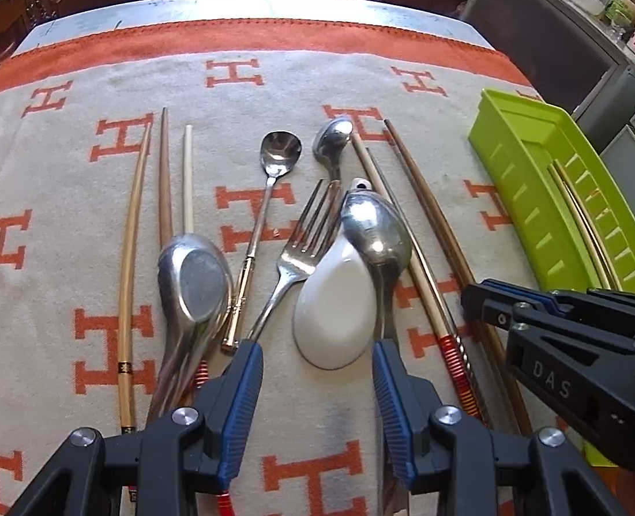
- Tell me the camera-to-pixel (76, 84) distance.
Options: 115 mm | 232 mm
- 232 mm
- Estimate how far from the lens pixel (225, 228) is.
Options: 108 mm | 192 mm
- 192 mm
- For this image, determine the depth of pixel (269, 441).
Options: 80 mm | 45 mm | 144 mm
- 144 mm
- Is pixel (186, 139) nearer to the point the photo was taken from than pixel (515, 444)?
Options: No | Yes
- No
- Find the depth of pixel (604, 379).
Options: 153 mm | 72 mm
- 72 mm
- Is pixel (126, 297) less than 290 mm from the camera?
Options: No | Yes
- Yes
